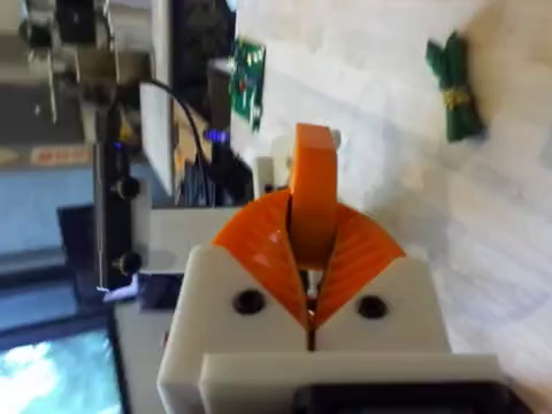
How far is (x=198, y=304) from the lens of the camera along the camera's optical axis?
14.0 centimetres

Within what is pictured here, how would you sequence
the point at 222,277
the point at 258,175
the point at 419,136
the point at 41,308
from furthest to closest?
the point at 41,308
the point at 419,136
the point at 258,175
the point at 222,277

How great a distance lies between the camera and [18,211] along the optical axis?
3140mm

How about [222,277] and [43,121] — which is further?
[43,121]

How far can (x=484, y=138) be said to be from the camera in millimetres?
361

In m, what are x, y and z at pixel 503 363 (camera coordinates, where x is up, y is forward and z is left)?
(-0.142, 0.370, -0.204)

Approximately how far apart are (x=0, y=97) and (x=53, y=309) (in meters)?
1.744

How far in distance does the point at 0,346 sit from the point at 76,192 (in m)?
1.129

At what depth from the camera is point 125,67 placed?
2.117 meters

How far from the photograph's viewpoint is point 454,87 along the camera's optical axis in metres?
0.365

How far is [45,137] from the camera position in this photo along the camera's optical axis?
132.15 inches

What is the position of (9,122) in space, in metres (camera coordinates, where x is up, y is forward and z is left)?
(0.652, 3.346, 2.042)

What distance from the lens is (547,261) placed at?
319mm

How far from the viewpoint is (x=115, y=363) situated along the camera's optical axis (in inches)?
111.03

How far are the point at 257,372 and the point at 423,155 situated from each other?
0.371 metres

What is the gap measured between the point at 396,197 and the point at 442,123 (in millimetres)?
105

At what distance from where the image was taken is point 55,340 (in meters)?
2.930

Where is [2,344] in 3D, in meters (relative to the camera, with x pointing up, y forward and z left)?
(-0.896, 2.857, 1.773)

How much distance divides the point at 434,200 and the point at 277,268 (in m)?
0.314

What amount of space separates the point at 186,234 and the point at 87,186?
3195mm

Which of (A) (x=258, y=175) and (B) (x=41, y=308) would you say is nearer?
(A) (x=258, y=175)

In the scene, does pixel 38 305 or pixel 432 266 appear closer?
pixel 432 266

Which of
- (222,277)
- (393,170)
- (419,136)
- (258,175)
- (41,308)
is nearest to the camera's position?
(222,277)
